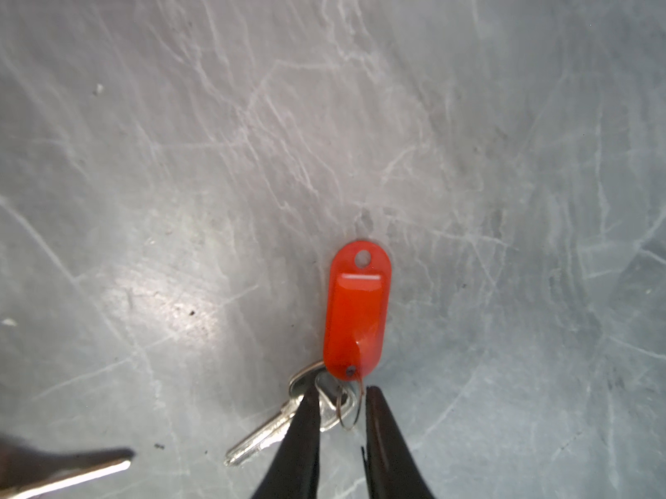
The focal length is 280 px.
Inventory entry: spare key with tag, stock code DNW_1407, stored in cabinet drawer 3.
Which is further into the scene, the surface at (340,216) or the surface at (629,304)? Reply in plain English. The surface at (629,304), it's more distant.
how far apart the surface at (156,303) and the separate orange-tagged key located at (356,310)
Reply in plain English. About 6.5 cm apart.
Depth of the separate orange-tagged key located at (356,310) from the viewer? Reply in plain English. Around 9.9 cm.
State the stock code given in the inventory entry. DNW_1407
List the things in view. key, red-orange tag, metal ring, gripper fingers, grey marbled surface, partly visible dark and metallic object
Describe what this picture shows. A silver key with a red-orange plastic tag lies on a grey marbled surface, with dark gripper fingers reaching in from the bottom edge.
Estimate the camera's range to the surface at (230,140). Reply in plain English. Somewhere near 8.4 cm.
